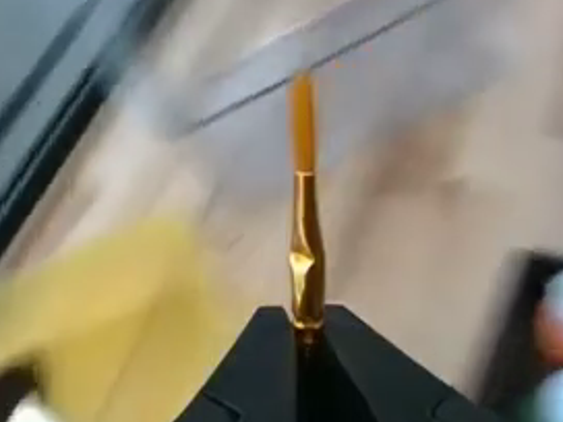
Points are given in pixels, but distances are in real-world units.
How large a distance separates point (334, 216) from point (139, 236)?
123 mm

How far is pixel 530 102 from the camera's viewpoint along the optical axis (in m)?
0.423

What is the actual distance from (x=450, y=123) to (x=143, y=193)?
21.0cm

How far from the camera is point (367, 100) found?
0.457 meters

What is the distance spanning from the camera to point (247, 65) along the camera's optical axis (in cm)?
50.6

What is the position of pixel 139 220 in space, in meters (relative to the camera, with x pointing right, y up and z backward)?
(-0.098, -0.006, -0.455)

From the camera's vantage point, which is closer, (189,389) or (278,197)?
(189,389)

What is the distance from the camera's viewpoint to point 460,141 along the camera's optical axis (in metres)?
0.420

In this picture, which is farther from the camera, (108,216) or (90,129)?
(90,129)

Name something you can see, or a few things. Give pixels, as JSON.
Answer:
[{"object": "gold ferrule", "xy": [303, 209]}]

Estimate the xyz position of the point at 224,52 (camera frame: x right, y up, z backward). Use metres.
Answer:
(-0.045, 0.123, -0.520)

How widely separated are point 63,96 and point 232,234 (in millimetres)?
199

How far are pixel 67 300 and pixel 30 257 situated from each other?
96 mm

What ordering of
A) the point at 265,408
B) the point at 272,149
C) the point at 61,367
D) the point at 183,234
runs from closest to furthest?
the point at 265,408, the point at 183,234, the point at 61,367, the point at 272,149

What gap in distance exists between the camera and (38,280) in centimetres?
36.4

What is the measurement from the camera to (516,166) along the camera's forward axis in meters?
0.401

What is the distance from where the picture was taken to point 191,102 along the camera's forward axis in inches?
19.70

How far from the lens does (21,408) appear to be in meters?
0.391
